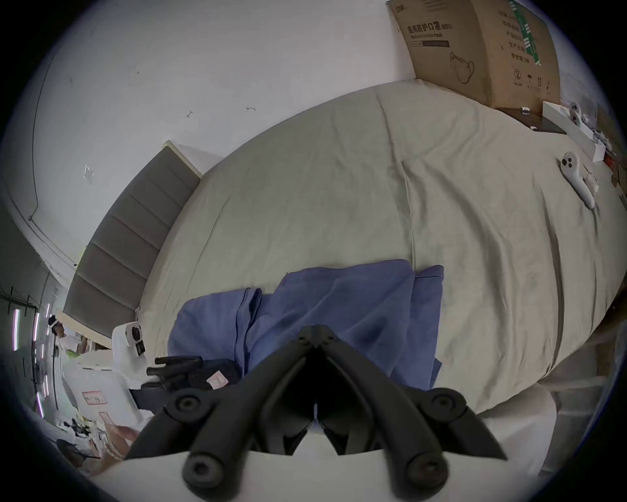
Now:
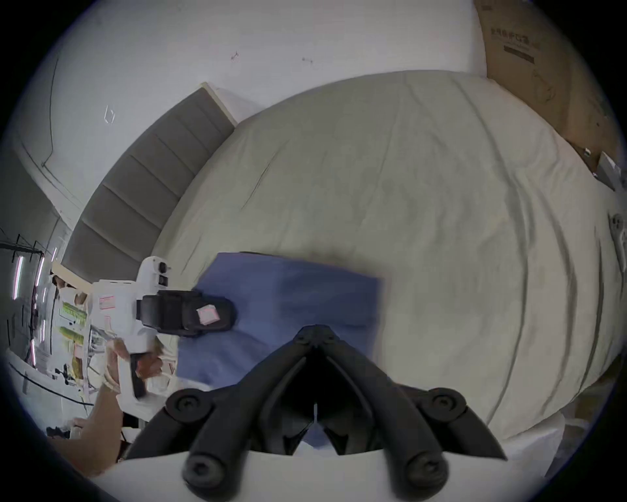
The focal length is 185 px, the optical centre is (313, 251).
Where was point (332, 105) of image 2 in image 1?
[269, 150]
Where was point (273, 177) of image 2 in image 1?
[221, 225]
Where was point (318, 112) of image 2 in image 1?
[258, 159]
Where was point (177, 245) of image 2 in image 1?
[160, 290]
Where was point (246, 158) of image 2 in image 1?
[205, 211]
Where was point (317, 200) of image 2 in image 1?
[246, 239]
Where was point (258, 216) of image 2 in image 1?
[210, 259]
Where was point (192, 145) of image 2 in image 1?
[164, 202]
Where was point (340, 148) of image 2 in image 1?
[266, 192]
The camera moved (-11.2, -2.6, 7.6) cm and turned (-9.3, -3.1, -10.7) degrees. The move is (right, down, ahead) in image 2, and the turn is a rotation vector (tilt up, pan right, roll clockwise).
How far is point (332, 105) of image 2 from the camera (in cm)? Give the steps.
Same point in image 1: (269, 150)
Lens distortion: too large to triangulate
Depth by eye ≈ 47.6 cm
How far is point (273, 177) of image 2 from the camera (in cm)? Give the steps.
Same point in image 1: (221, 225)
Lens distortion: too large to triangulate
Depth by eye ≈ 37.1 cm
